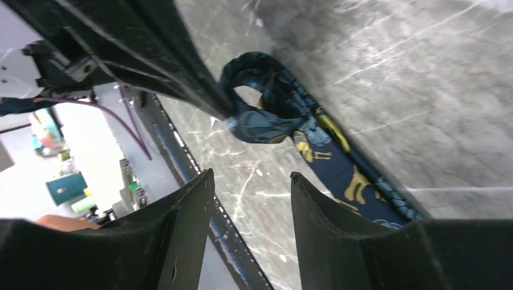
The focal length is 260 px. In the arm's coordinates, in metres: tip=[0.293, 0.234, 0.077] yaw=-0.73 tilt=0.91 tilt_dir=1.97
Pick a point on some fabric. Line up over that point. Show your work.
Fabric: pixel (289, 116)
Where the gripper would land: (314, 144)
Gap right in the picture ~ -0.021 m
Gap up in the picture ~ 0.015 m
Picture right, in the arm's axes = (cos(yaw), sin(yaw)) = (cos(-0.73), sin(-0.73)) = (0.745, -0.667)
Picture up, in the arm's axes = (-sin(yaw), cos(yaw)) = (0.667, 0.745)
Move = gap right * picture right + gap up * picture up = -0.021 * (0.745, -0.667) + 0.015 * (0.667, 0.745) = (-0.006, 0.025) m
New position = tip + move = (0.293, 0.234) + (-0.006, 0.025) = (0.287, 0.259) m
Length of the move = sqrt((-0.006)**2 + 0.025**2) = 0.026 m
Already lined up (within 0.02 m)? 0.026 >= 0.02, so no
